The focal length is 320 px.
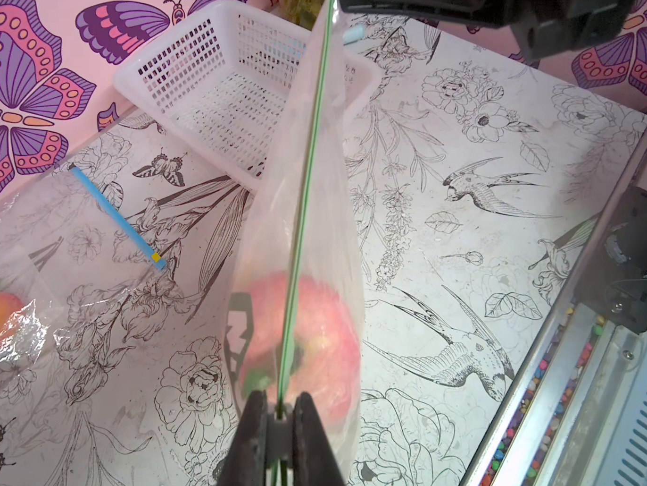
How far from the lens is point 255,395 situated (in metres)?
0.09

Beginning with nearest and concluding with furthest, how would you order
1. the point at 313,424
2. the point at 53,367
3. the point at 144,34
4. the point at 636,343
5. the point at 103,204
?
the point at 313,424
the point at 53,367
the point at 636,343
the point at 103,204
the point at 144,34

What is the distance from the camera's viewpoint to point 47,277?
41.2cm

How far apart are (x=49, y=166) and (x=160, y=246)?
29.6 centimetres

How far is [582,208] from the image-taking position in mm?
500

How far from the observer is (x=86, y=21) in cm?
44.9

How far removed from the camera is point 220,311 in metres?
0.41

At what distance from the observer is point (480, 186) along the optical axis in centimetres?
51.1

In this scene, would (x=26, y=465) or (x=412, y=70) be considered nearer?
(x=26, y=465)

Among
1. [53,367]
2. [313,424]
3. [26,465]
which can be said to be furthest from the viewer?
[53,367]

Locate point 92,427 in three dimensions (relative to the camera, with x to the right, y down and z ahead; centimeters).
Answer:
(-26.8, 20.1, 34.3)

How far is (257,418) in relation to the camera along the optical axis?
81 millimetres

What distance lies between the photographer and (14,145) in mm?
454

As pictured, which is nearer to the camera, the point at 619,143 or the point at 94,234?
the point at 94,234

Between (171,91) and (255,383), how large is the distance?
1.875 ft

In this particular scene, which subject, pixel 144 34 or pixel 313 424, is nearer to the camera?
pixel 313 424

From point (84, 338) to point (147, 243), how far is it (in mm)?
141

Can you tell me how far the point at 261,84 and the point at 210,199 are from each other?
253 mm

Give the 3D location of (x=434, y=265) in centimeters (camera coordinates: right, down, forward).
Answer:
(14.5, 2.8, 45.2)

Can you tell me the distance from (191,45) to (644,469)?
78.2 cm

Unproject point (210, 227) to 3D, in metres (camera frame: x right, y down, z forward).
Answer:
(-0.172, -0.021, 0.460)

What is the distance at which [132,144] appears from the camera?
20.56 inches

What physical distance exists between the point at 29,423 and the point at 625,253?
0.75 meters
